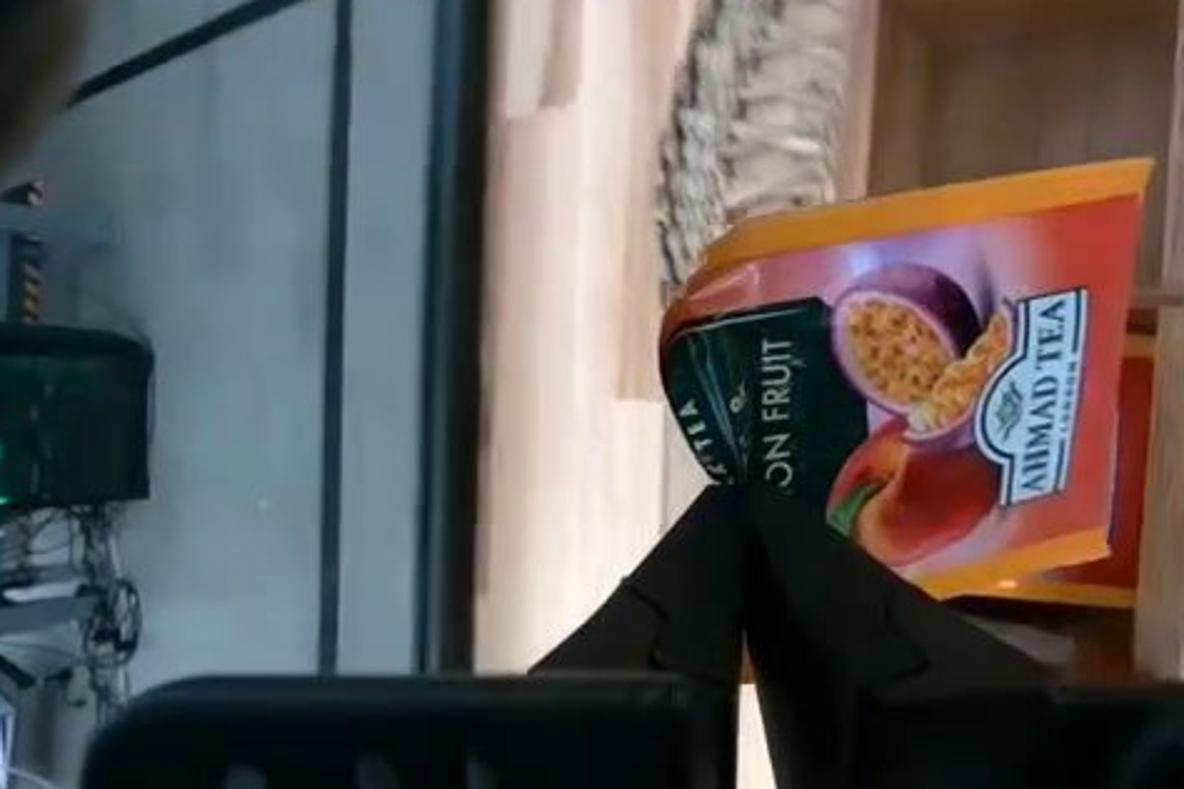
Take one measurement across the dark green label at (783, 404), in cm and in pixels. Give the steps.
Real span ≈ 2.2 cm
Edge pixels: (689, 439), (846, 381)
Apparent span = √((846 − 689)² + (439 − 381)²) = 167 px
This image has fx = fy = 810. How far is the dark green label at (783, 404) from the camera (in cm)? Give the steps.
Depth = focal length × real span ÷ apparent span = 810 × 2.2 ÷ 167 = 10.7 cm
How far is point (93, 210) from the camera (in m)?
2.522
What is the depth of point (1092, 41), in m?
0.201
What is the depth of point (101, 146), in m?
2.505
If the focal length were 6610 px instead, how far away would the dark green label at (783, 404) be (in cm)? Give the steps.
Depth = focal length × real span ÷ apparent span = 6610 × 2.2 ÷ 167 = 87.1 cm
